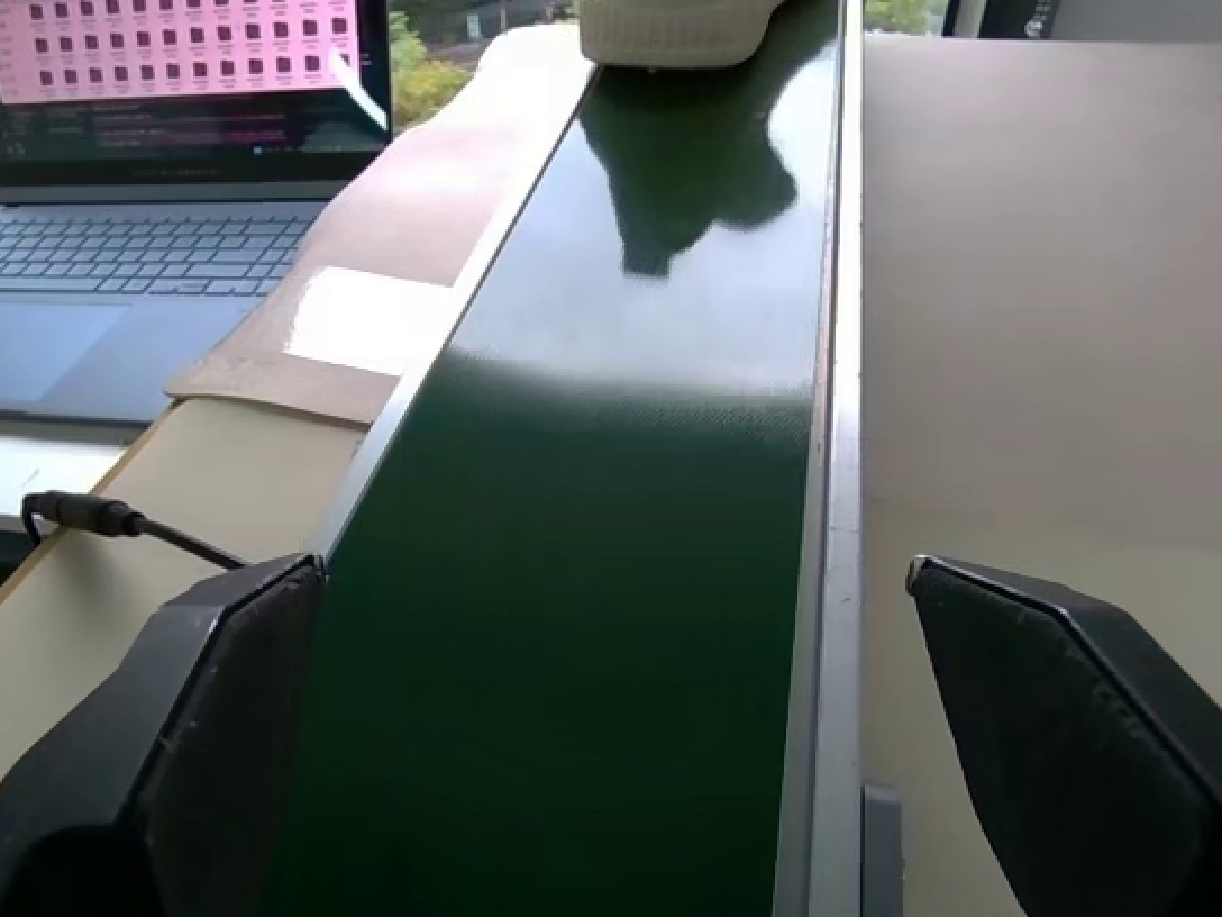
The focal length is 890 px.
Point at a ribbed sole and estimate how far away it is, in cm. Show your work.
Location: (623, 32)
Opposite edges: (580, 34), (762, 34)
Size in pixels = 762 − 580 = 182 px
Physical size ≈ 5.7 cm
Depth = focal length × physical size ÷ size in pixels = 890 × 5.7 ÷ 182 = 27.9 cm
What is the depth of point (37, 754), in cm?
6.3
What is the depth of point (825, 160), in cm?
22.1
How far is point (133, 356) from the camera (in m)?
0.443
